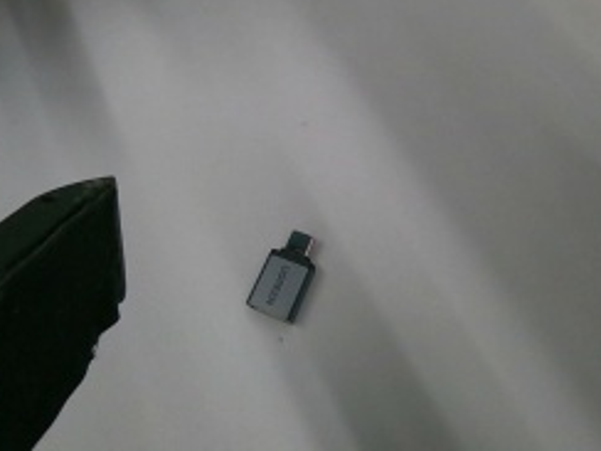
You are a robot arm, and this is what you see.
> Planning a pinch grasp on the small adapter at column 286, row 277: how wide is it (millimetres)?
For the small adapter at column 286, row 277, the width is 15 mm.
